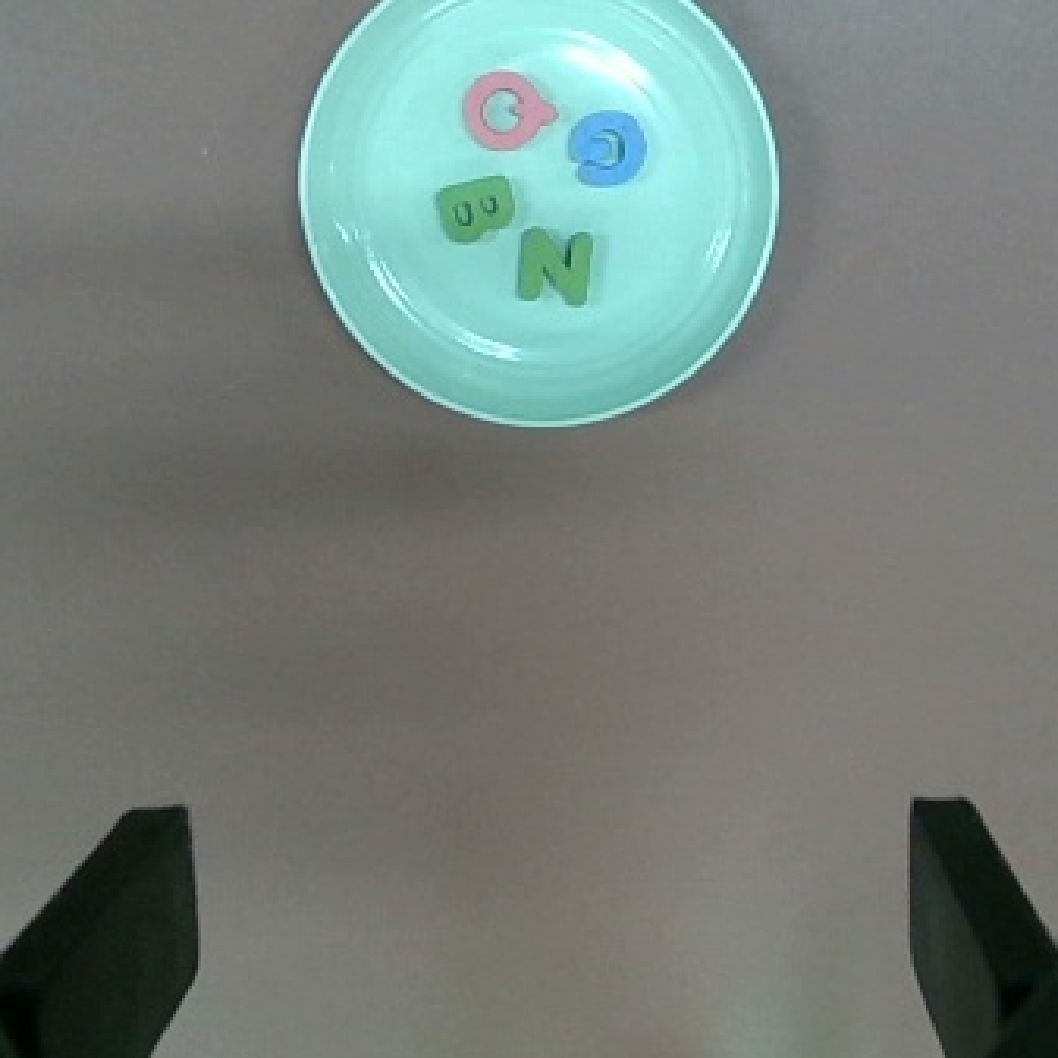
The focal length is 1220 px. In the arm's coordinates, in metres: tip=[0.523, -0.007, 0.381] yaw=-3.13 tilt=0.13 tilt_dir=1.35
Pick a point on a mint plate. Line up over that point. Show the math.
Mint plate: at (626, 362)
Going straight down, the gripper lands at: (622, 313)
Offset right in the picture ≈ 0.001 m
Offset up in the picture ≈ -0.020 m
Picture right, in the arm's axes = (cos(yaw), sin(yaw)) = (cos(-3.13), sin(-3.13)) = (-1.000, -0.012)
Picture up, in the arm's axes = (-sin(yaw), cos(yaw)) = (0.012, -1.000)
Move = offset right × picture right + offset up × picture up = 0.001 × (-1.000, -0.012) + (-0.020) × (0.012, -1.000) = (-0.001, 0.020) m
Goal = tip + move = (0.523, -0.007) + (-0.001, 0.020) = (0.522, 0.013) m
Distance to move = √((-0.001)² + 0.020²) = 0.02002 m
Lined up already (within 0.02 m)? 0.02002 ≥ 0.02, so no
